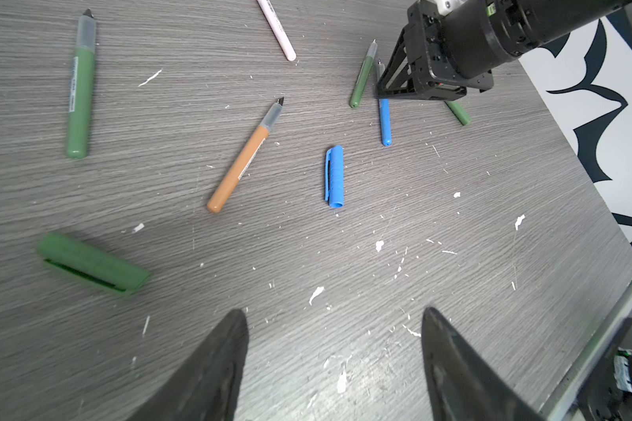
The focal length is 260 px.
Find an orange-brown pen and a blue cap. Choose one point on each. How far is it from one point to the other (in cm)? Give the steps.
Orange-brown pen: at (230, 181), depth ≈ 20.6 cm
Blue cap: at (335, 161), depth ≈ 25.4 cm
Gap across the image ≈ 8.5 cm
Depth gap = 25.4 - 20.6 = 4.8 cm
Distance = √(gap across the image² + depth gap²) = √(8.5² + 4.8²) = 9.8 cm
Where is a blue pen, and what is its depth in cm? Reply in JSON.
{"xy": [382, 104], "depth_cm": 31.6}
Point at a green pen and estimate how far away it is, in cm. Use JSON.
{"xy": [82, 79], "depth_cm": 18.6}
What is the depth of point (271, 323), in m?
0.190
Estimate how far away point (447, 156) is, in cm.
34.6
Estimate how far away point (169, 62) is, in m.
0.230
